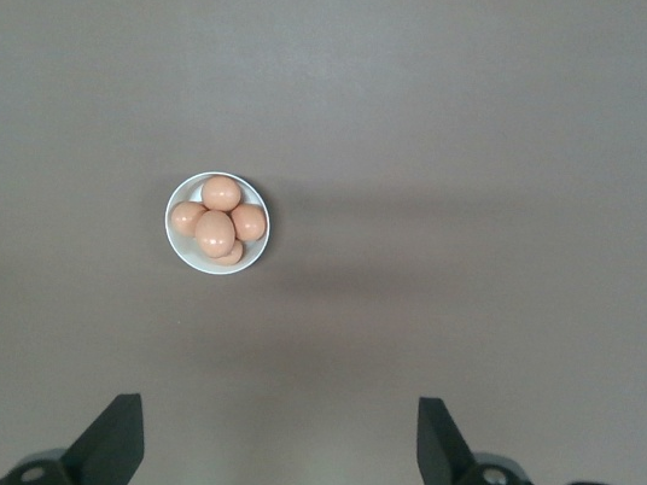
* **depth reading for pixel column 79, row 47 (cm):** 52
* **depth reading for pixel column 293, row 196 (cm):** 56
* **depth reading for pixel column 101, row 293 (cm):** 60
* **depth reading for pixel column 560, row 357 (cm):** 61
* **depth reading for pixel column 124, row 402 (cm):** 14
